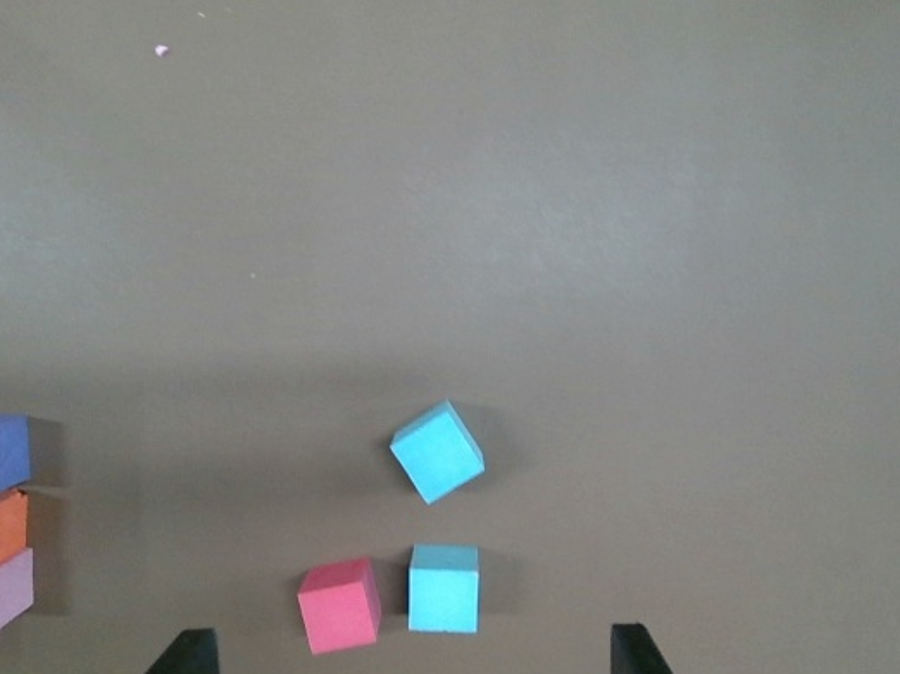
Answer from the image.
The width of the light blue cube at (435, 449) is 0.062 metres.
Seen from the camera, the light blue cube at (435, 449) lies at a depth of 0.572 metres.
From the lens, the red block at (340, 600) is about 0.593 metres away.
